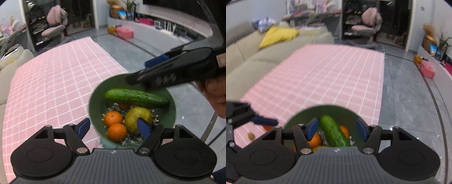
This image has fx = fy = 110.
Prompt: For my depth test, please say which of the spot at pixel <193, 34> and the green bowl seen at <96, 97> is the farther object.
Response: the spot at pixel <193, 34>

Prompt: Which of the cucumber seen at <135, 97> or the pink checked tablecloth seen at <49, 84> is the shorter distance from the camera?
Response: the cucumber

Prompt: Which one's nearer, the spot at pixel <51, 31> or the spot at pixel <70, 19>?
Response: the spot at pixel <51, 31>

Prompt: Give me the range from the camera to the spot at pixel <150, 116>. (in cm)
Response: 22.2 centimetres

